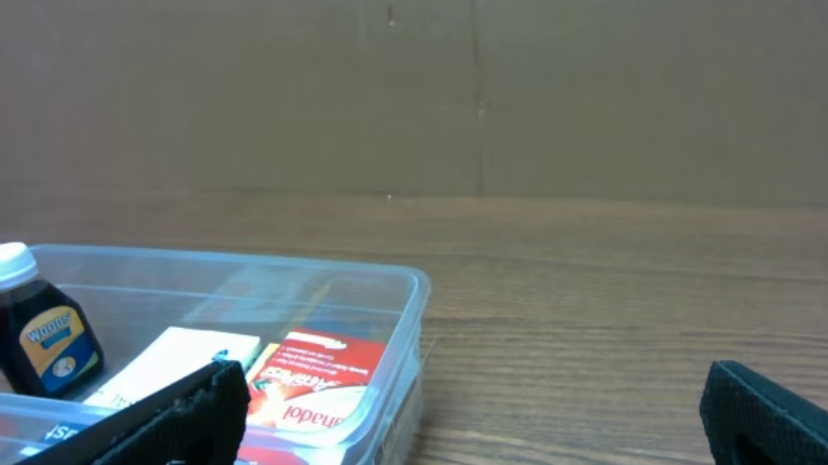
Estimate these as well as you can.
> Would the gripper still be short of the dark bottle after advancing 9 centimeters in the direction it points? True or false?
True.
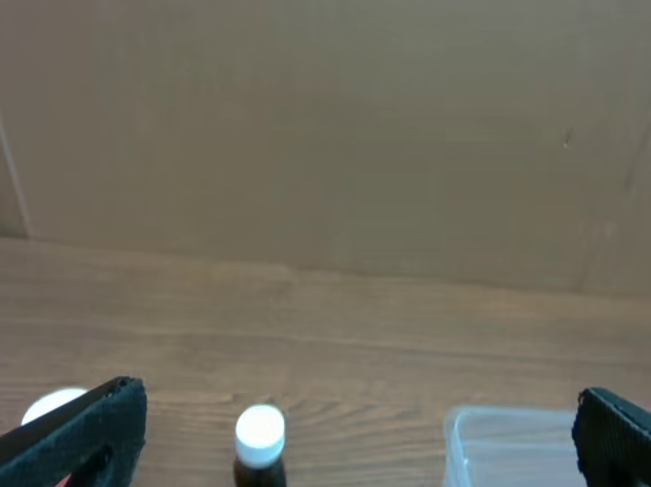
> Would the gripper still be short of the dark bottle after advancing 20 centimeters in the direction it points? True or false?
False.
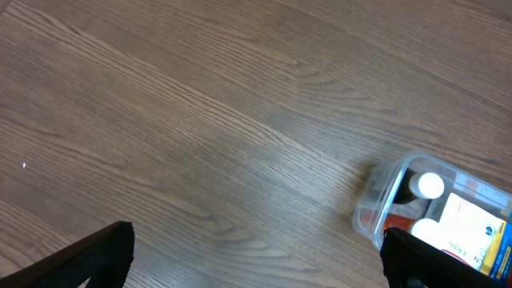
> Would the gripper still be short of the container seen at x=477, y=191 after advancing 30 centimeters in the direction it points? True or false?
False.
